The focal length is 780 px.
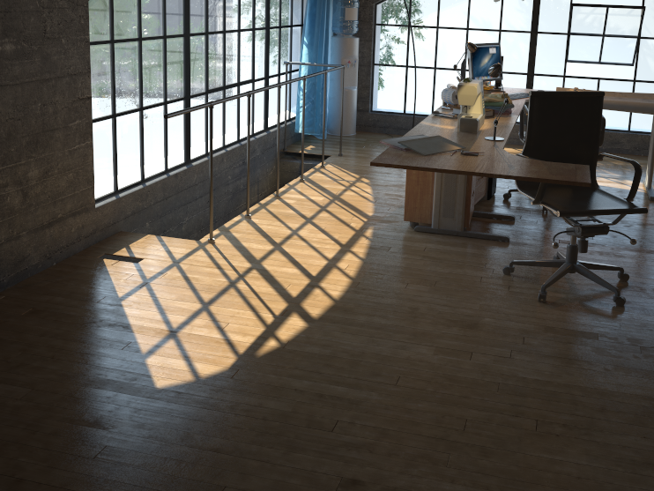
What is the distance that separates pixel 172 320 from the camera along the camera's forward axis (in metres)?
3.61

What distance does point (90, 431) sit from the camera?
275cm

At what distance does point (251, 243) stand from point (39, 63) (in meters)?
1.56

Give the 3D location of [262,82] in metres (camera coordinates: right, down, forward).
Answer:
(-1.91, -4.78, 22.58)

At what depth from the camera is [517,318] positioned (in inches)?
146

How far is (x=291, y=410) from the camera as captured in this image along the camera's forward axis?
9.50ft

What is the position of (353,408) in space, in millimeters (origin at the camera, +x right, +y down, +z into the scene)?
(100, 589, 2916)

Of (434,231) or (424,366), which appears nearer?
(424,366)

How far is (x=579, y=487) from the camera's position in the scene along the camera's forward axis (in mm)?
2496

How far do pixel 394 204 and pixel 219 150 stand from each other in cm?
154

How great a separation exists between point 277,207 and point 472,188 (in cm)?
137

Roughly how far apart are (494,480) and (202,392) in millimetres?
1121

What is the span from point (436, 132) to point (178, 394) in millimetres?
2093

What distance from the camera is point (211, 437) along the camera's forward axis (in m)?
2.72

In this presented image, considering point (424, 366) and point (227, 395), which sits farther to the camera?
point (424, 366)

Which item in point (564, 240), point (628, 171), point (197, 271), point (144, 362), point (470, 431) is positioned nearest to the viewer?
point (470, 431)

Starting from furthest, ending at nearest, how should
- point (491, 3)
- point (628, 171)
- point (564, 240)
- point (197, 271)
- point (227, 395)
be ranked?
point (491, 3), point (628, 171), point (564, 240), point (197, 271), point (227, 395)

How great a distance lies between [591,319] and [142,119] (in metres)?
3.00

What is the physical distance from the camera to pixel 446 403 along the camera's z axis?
9.72ft

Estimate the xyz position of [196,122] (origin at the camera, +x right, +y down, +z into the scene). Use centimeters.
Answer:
(-330, -312, 1972)

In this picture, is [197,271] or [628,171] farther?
[628,171]

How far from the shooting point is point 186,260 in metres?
4.37

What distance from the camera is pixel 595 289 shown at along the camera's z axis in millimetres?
4104
